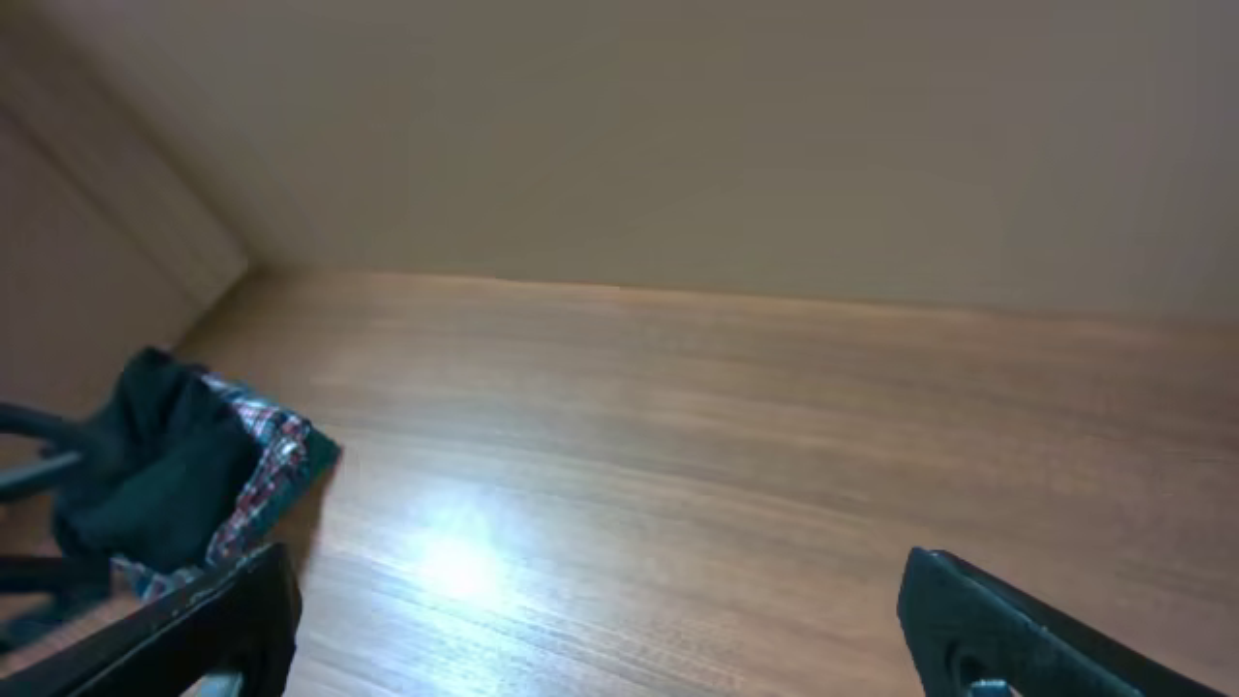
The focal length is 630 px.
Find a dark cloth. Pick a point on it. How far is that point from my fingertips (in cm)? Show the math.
Where the fingertips would meet: at (611, 577), depth ≈ 9.5 cm
Dark cloth: at (144, 510), depth ≈ 60.4 cm
Forward = object depth − fingertip depth = 60.4 − 9.5 = 50.9 cm
Right of the fingertips ≈ -45.6 cm
Down from the fingertips ≈ 12.4 cm
Straight-line distance = √(forward² + right² + down²) = √(50.9² + (-45.6)² + 12.4²) = 69.5 cm
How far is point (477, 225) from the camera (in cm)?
75.7
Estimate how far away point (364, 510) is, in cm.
61.7
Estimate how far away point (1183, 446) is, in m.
0.459
